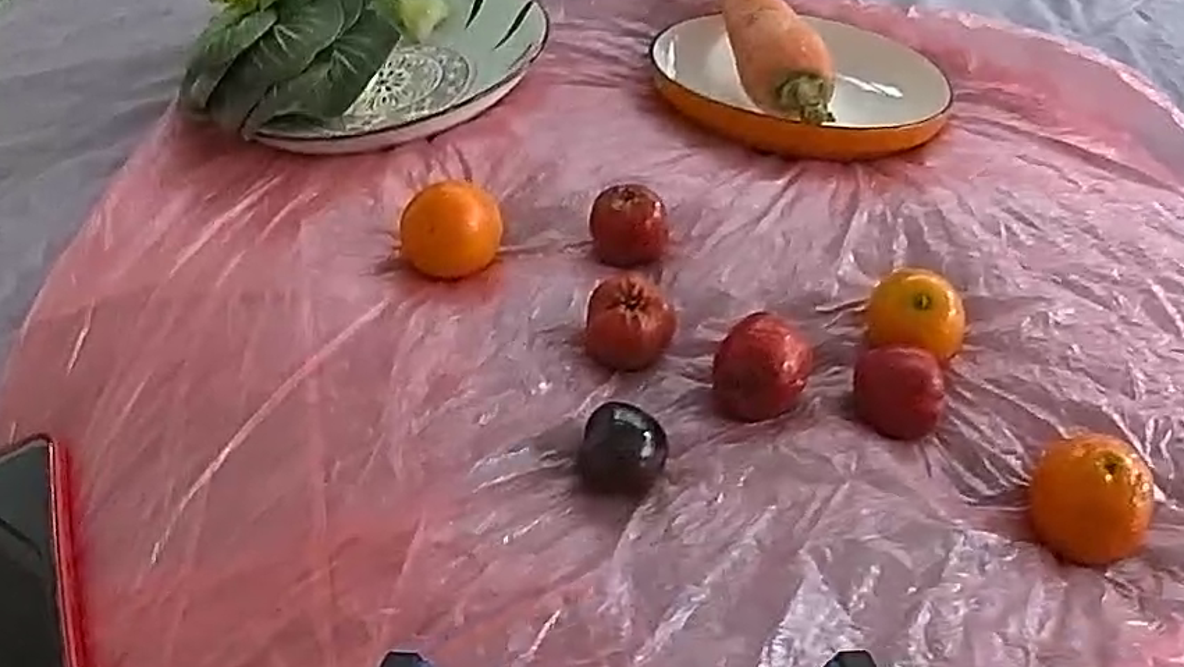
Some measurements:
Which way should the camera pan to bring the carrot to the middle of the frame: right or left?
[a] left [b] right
b
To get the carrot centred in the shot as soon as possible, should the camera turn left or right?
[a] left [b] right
b
